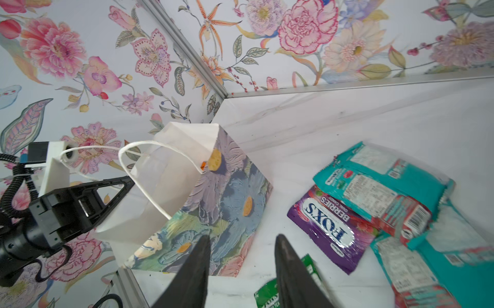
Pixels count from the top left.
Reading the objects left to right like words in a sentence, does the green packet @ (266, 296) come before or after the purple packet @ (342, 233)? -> Before
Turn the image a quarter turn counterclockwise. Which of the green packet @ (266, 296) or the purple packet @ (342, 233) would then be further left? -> The purple packet
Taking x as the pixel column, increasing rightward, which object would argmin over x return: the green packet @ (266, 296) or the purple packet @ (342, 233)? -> The green packet
